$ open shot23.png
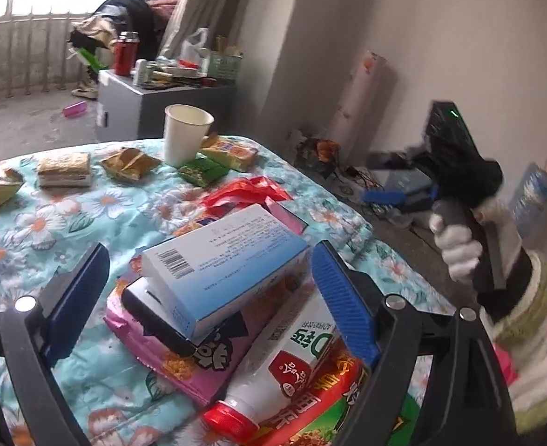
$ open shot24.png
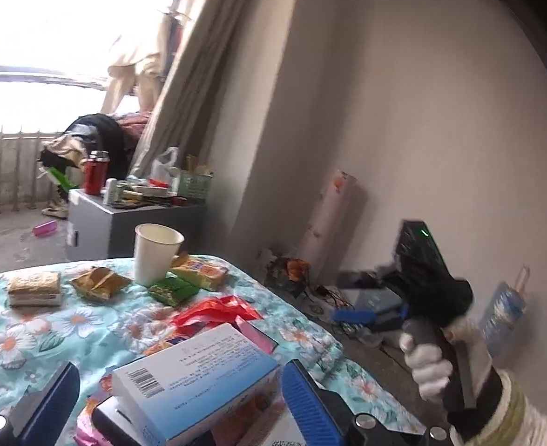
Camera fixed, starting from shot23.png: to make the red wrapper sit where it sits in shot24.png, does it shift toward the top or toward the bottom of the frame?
toward the bottom
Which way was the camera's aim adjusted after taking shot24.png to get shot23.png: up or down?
down
